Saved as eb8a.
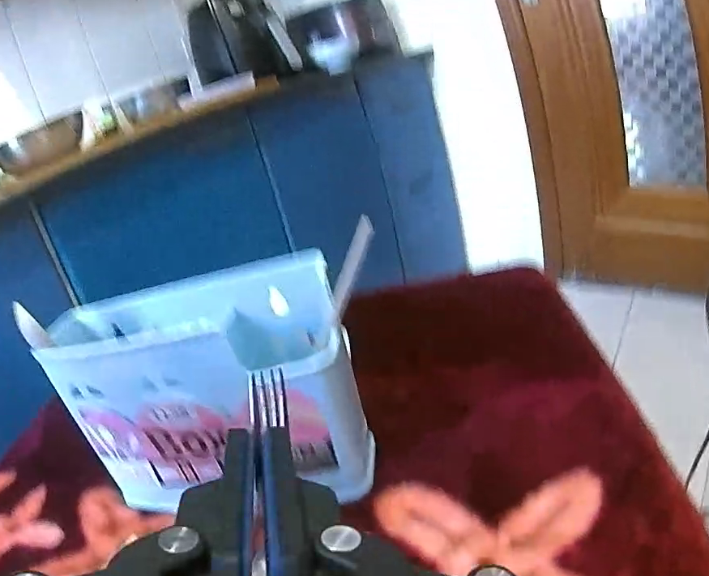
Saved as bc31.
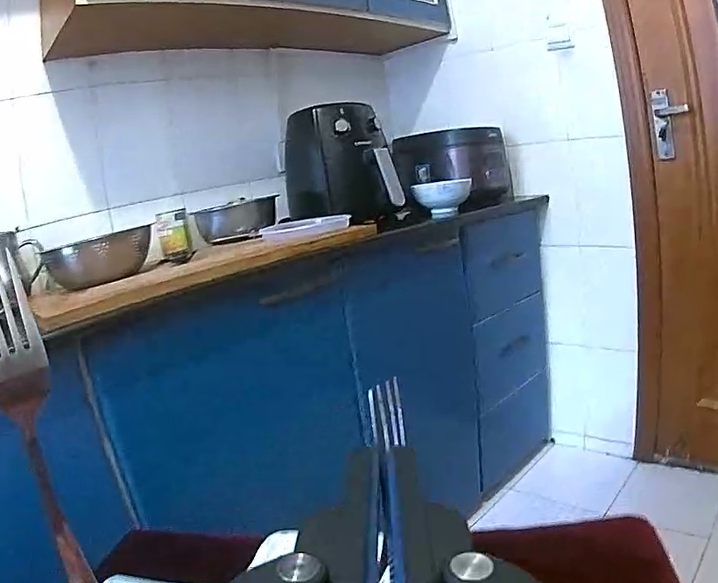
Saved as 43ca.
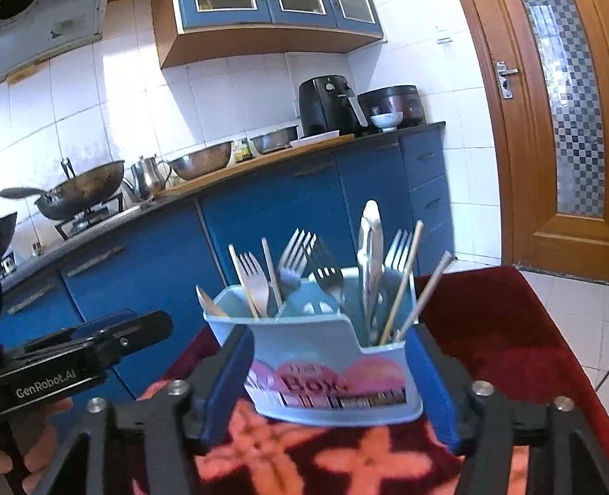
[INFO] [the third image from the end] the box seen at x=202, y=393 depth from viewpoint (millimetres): 259
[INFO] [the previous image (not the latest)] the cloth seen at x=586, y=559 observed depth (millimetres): 397
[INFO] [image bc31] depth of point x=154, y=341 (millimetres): 717
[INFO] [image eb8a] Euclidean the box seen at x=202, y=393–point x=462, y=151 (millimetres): 1488
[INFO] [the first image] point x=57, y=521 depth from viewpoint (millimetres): 301
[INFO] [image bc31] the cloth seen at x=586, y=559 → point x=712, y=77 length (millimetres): 1202
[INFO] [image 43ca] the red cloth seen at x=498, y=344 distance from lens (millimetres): 293
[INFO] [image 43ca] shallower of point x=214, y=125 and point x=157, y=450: point x=157, y=450
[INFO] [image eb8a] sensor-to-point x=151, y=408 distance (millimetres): 265
